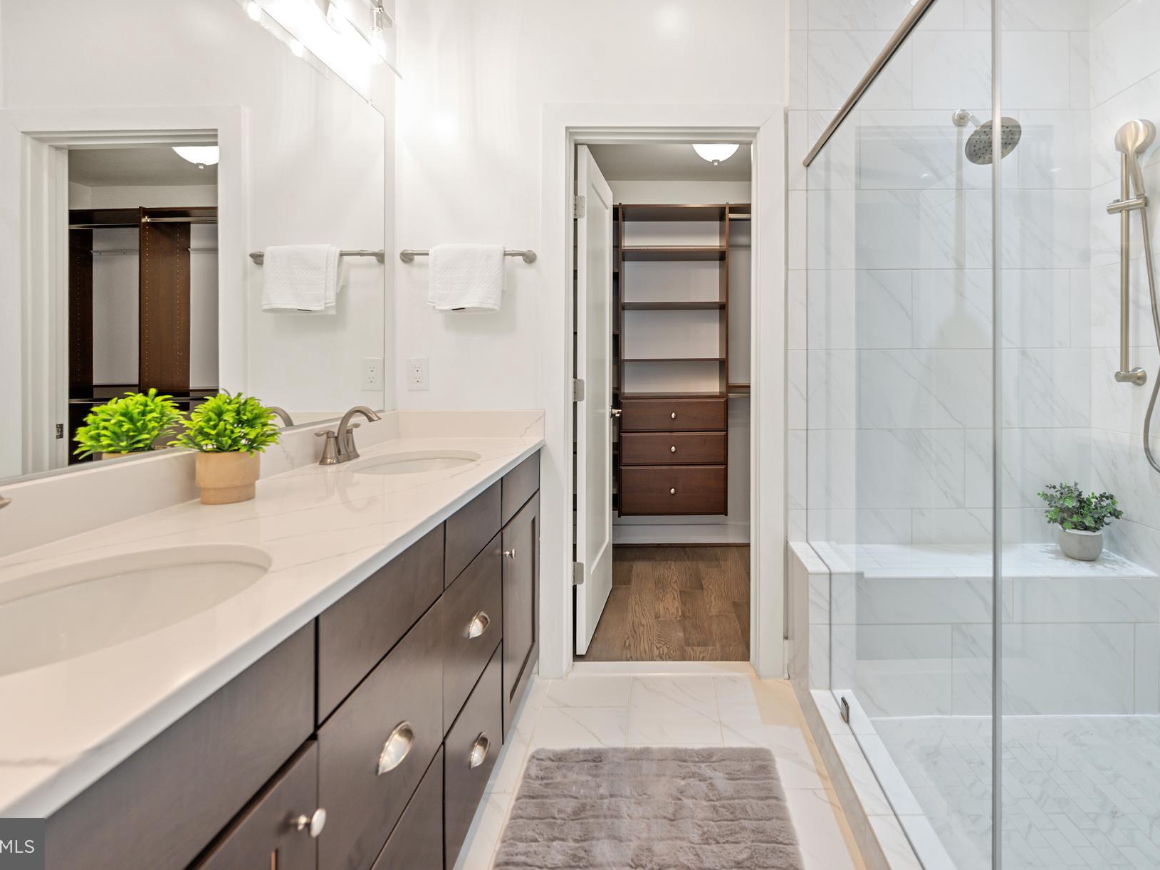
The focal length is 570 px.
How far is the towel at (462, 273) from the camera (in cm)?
207.5
